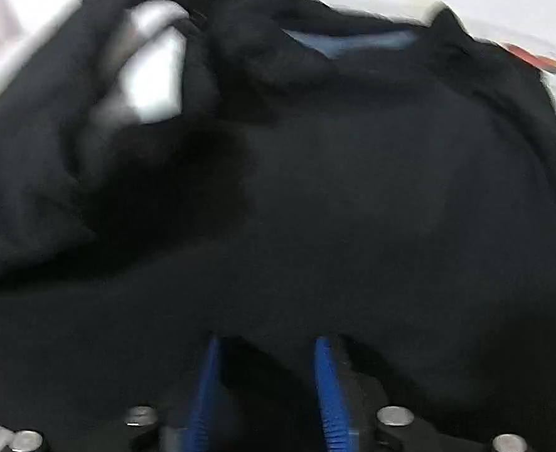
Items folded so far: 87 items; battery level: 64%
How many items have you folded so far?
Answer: 87 items
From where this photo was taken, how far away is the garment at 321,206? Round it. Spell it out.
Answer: sixteen centimetres
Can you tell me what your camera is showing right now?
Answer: A close view of rumpled black fabric, with the blue-edged tips of my gripper and some round silvery screw heads along the bottom.
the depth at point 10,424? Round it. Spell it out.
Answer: twelve centimetres
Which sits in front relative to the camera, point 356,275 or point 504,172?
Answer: point 356,275
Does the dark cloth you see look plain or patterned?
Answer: Plain, with no pattern
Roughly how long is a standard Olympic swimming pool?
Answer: 50 metres
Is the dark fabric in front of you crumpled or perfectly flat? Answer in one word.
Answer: Crumpled
